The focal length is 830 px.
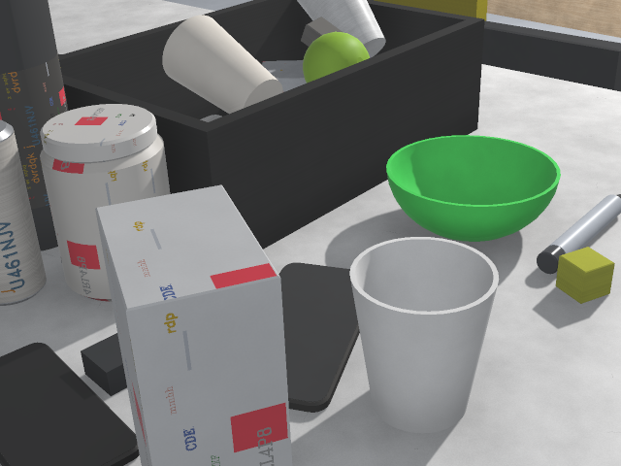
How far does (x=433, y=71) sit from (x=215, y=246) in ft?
1.640

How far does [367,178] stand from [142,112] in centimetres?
24.1

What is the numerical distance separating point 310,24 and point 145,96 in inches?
7.32

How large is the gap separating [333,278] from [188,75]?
0.250 metres

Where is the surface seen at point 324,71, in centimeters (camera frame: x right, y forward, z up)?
(1.3, 77.7, 15.0)

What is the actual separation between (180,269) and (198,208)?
56mm

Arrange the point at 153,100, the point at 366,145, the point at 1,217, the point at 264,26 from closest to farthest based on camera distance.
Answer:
the point at 1,217, the point at 366,145, the point at 153,100, the point at 264,26

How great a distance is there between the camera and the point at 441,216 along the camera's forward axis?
2.132 ft

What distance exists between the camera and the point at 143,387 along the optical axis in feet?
1.119

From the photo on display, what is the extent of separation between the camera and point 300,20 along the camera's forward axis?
1004 mm

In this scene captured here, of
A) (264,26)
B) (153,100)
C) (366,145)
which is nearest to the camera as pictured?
(366,145)

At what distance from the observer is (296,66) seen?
87.4cm

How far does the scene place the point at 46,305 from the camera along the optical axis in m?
0.633

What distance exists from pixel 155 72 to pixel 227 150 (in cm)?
27.8

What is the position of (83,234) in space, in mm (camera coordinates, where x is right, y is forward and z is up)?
(-163, 601, -1)

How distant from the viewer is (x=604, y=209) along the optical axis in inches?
27.47

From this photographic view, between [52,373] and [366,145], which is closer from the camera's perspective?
[52,373]

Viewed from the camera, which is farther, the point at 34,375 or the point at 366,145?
the point at 366,145

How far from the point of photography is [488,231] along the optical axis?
25.78 inches

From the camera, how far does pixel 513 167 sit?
74.4 centimetres

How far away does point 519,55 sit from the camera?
2.194 meters

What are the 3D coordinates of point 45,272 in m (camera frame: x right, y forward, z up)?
(-0.208, 0.655, -0.031)

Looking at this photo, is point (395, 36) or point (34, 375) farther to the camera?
point (395, 36)
